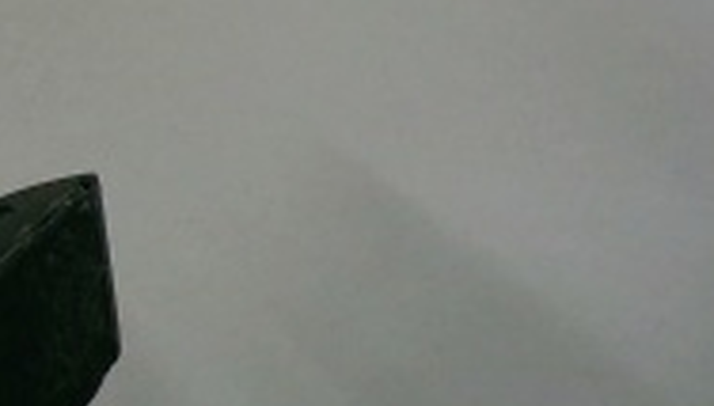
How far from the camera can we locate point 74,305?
0.281 feet

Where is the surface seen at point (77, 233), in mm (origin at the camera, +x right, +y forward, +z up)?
(-28, 86, -3)

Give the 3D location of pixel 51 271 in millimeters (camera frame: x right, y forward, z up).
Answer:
(-29, 82, -6)

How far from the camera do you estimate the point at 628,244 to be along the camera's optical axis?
0.412 feet

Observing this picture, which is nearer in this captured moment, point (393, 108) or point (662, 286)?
point (662, 286)

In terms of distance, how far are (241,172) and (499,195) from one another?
0.05 metres

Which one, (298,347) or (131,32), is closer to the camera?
(298,347)

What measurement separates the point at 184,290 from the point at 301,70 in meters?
0.04

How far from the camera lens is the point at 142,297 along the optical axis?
141 mm

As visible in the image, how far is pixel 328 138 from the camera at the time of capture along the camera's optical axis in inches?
5.77

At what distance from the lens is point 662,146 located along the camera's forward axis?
0.432 ft

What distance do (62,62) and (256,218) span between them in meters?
0.06

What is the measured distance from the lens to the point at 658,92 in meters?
0.14

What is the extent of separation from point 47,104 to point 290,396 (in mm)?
79

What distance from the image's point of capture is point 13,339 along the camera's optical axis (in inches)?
3.00

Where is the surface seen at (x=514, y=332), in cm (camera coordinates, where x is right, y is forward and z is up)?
(2.4, 12.4, -1.9)

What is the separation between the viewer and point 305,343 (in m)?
0.13

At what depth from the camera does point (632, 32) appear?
143mm

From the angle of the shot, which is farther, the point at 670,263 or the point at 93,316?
the point at 670,263

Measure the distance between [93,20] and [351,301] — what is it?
0.09 meters

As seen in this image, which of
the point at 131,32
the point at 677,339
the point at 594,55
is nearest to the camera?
the point at 677,339

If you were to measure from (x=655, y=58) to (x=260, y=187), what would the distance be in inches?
2.85

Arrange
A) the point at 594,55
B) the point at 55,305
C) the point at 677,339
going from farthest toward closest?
the point at 594,55, the point at 677,339, the point at 55,305
